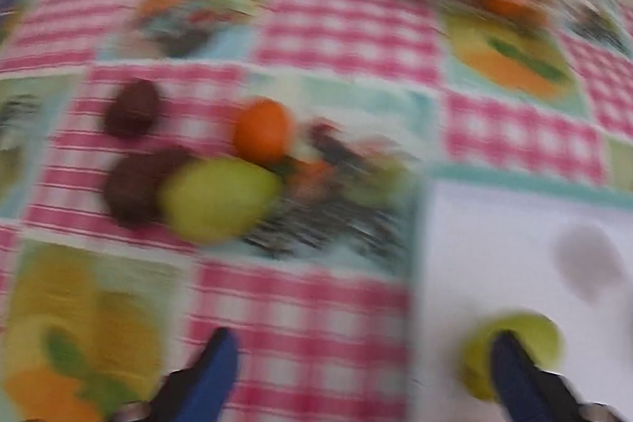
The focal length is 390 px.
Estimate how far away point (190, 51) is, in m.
0.22
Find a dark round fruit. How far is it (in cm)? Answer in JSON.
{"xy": [136, 188], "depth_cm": 15.5}
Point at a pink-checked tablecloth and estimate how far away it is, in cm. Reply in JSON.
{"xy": [329, 44], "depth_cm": 23.0}
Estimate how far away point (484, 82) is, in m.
0.23
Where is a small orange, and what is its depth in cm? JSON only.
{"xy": [261, 131], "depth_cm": 17.6}
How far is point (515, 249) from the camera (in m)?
0.20
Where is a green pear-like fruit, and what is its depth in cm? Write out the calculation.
Position in the image: (217, 198)
Endpoints: (181, 239), (249, 162)
Apparent size = √((249 − 181)² + (239 − 162)²) = 103 px
Actual size ≈ 4.4 cm
Depth = focal length × actual size / apparent size = 390 × 4.4 / 103 = 16.7 cm
